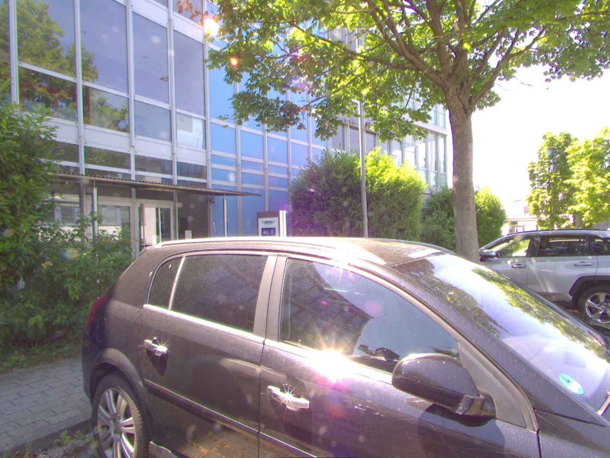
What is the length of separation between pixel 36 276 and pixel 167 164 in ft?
21.6

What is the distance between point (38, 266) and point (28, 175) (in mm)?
1135

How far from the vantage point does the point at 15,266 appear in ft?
14.6

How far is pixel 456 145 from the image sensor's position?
5166 mm

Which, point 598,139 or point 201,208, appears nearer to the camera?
point 201,208

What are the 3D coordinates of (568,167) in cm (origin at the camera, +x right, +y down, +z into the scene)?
(1747, -393, 2443)

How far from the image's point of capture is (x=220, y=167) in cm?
1202

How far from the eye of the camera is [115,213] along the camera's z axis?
13863mm

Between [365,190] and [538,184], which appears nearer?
[365,190]

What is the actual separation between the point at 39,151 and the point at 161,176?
17.1 ft

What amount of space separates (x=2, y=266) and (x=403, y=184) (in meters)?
9.84

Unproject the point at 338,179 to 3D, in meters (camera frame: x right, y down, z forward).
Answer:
(0.98, -1.38, 10.96)

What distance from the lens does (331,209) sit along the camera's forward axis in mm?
10811

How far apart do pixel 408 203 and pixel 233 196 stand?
564cm

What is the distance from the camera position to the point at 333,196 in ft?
35.7

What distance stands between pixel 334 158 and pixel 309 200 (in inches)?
59.4

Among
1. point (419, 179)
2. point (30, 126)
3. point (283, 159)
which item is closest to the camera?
point (30, 126)

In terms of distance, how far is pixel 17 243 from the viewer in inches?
168

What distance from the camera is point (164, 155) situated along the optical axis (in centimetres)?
1046

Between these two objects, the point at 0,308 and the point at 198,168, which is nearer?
the point at 0,308

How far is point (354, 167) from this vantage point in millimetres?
11133

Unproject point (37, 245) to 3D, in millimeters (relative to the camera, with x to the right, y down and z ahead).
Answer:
(-3319, 194, 4742)

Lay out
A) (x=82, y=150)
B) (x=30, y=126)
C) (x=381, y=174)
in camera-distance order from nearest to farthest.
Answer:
1. (x=30, y=126)
2. (x=82, y=150)
3. (x=381, y=174)
